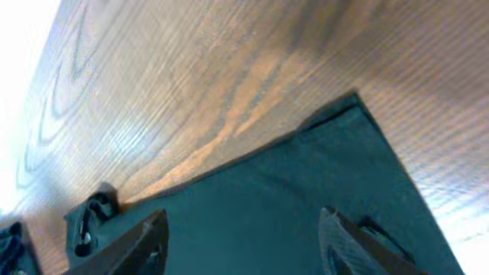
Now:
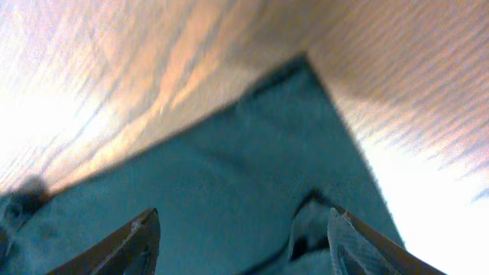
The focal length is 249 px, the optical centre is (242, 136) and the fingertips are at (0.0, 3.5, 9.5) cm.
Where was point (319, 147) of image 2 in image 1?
[370, 177]
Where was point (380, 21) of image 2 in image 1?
[428, 66]
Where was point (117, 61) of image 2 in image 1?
[190, 97]
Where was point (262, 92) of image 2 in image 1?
[317, 126]
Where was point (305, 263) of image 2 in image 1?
out of view
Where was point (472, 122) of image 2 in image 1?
out of view
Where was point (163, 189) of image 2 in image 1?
[225, 208]
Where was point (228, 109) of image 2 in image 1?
[285, 140]
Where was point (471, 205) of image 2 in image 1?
out of view
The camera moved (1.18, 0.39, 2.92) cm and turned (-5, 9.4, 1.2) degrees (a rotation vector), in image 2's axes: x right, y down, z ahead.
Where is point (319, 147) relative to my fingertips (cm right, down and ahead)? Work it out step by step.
Same point in image 1: (370, 177)
Lens distortion: small
Without the rotation = (370, 177) rotated by (5, -9.4, -1.2) degrees = (322, 151)
Parallax in y = 151 - 147 = 4 px, too small to triangulate
Estimated depth ≈ 16.2 cm
Right of the camera = (x - centre x) · depth / focal length = (319 - 242) · 16.2 / 249 = 5.0 cm
Down from the camera = (y - centre y) · depth / focal length = (147 - 136) · 16.2 / 249 = 0.7 cm
Offset = (right, down, depth) - fingertips = (5.0, 0.7, 16.2) - (0.0, 3.5, 9.5) = (5.0, -2.8, 6.7) cm
Between the fingers? no
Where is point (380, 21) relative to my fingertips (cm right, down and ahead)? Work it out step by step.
Same point in image 1: (428, 66)
Lens distortion: small
Without the rotation = (428, 66) rotated by (5, -9.4, -1.2) degrees = (373, 47)
Parallax in y = 47 - 21 = 26 px
Pixels from centre = 47 - 136 = -89 px
Depth = (focal length · move down - pixels from centre · move ahead) / parallax = (249 · 0.39 - (-89) · 2.92) / 26 = (97.11 - (-259.88)) / 26 = 356.99 / 26 = 13.7 cm
Right of the camera = (x - centre x) · depth / focal length = (380 - 242) · 13.7 / 249 = 7.6 cm
Down from the camera = (y - centre y) · depth / focal length = (21 - 136) · 13.7 / 249 = -6.3 cm
Offset = (right, down, depth) - fingertips = (7.6, -6.3, 13.7) - (0.0, 3.5, 9.5) = (7.6, -9.8, 4.2) cm
Between the fingers? no
